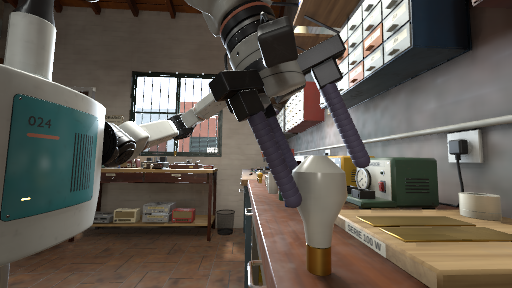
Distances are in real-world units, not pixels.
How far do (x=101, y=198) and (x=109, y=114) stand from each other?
1235 millimetres

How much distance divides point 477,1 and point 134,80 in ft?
12.329

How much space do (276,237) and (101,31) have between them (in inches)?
167.89

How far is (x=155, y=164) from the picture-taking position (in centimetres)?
284.4

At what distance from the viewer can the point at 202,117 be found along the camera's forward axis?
942 mm

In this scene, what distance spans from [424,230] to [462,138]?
44.7 cm

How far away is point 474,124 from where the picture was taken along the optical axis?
0.530 meters

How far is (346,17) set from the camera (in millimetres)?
1230

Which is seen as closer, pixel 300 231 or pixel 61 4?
pixel 300 231

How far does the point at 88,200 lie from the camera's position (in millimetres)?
479

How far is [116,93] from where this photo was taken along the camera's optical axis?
10.608ft

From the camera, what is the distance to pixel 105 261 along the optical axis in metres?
2.080

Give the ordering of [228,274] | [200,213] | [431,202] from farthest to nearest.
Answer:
[200,213] → [228,274] → [431,202]

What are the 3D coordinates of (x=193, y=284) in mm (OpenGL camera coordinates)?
(-502, -1129, -1716)

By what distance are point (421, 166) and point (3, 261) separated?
811mm

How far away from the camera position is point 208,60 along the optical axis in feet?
11.023

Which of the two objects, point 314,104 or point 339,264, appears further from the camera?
point 314,104

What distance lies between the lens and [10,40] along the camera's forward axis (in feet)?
1.287

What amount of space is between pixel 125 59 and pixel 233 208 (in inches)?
110.89

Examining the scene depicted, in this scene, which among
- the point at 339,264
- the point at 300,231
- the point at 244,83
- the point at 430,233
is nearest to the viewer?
the point at 244,83

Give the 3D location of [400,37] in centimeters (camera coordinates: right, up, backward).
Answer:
(40.1, 29.5, -59.2)

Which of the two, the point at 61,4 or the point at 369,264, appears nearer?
the point at 369,264

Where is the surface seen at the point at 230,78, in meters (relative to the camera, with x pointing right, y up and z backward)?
(-0.021, 0.054, -0.177)
